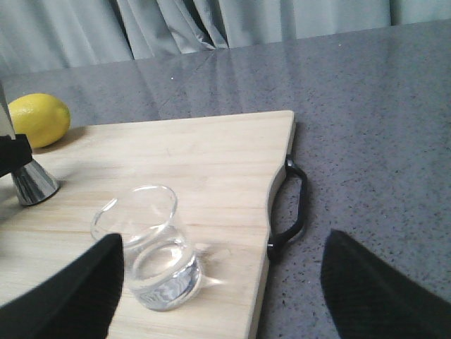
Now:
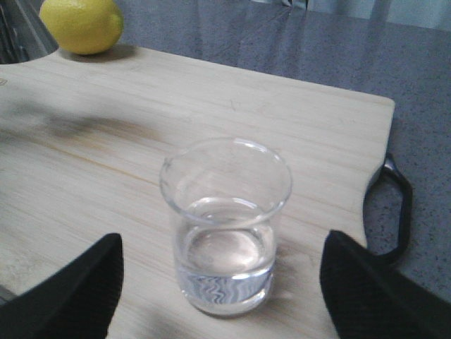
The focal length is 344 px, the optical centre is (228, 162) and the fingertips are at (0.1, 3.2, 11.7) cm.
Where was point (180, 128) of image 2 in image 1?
[128, 183]
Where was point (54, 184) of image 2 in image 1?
[37, 257]
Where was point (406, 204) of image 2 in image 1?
[302, 190]
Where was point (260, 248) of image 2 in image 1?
[181, 251]
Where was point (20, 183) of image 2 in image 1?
[12, 263]
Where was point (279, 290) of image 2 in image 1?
[208, 279]
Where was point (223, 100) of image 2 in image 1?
[161, 150]
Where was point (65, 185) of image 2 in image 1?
[45, 255]
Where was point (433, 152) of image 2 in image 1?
[330, 142]
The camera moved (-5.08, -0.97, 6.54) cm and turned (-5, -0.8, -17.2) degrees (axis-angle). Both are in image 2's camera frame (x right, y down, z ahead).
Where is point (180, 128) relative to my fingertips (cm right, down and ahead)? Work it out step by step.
Match in image 1: (128, 183)
Lens distortion: small
Corrected for the turn = (128, 183) rotated by (5, 0.8, 17.2) degrees = (136, 124)
Shift in x = 136 - 180 = -44 px
Pixels from centre = 136 - 228 = -92 px
Depth = (focal length × move right - pixels from centre × move ahead) / shift = (344 × (-5.08) - (-92) × 6.54) / (-44) = (-1747.52 - (-601.68)) / (-44) = -1145.84 / (-44) = 26.0 cm
Right of the camera = (x - centre x) × depth / focal length = (180 - 228) × 26.0 / 344 = -3.6 cm
Down from the camera = (y - centre y) × depth / focal length = (128 - 162) × 26.0 / 344 = -2.6 cm
Offset = (right, down, depth) - fingertips = (-3.6, -2.6, 26.0) - (0.1, 3.2, 11.7) = (-3.7, -5.8, 14.3) cm
If I closed now, would that point be between the fingertips? no
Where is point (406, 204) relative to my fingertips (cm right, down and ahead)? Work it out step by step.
Match in image 1: (302, 190)
Lens distortion: small
Corrected for the turn = (302, 190) rotated by (5, 0.8, 17.2) degrees = (299, 182)
Shift in x = 299 - 406 = -107 px
Pixels from centre = 299 - 228 = 71 px
Depth = (focal length × move right - pixels from centre × move ahead) / shift = (344 × (-5.08) - 71 × 6.54) / (-107) = (-1747.52 - 464.34) / (-107) = -2211.86 / (-107) = 20.7 cm
Right of the camera = (x - centre x) × depth / focal length = (406 - 228) × 20.7 / 344 = 10.7 cm
Down from the camera = (y - centre y) × depth / focal length = (204 - 162) × 20.7 / 344 = 2.5 cm
Offset = (right, down, depth) - fingertips = (10.7, 2.5, 20.7) - (0.1, 3.2, 11.7) = (10.6, -0.7, 9.0) cm
If I closed now, would that point be between the fingertips? no
